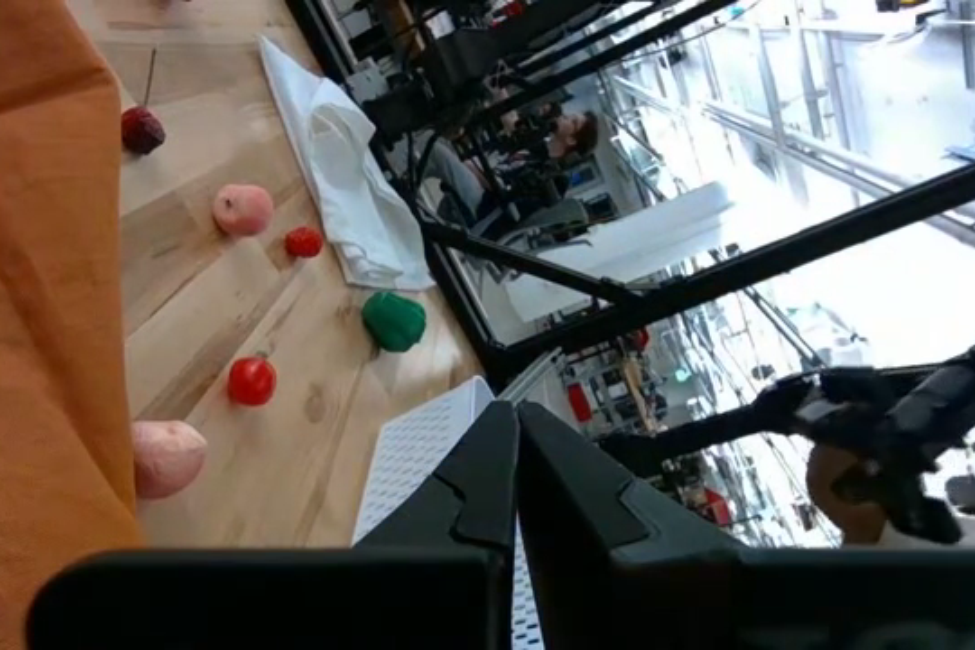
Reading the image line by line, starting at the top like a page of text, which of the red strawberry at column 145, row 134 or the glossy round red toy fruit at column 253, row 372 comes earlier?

the red strawberry

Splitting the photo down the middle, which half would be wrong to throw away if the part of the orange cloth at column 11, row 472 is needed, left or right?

left

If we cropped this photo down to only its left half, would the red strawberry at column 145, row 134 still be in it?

yes

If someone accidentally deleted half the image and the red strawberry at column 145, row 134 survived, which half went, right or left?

right

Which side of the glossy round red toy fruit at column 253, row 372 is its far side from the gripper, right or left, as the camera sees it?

left

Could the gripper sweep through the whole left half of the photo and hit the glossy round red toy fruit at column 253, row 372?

yes

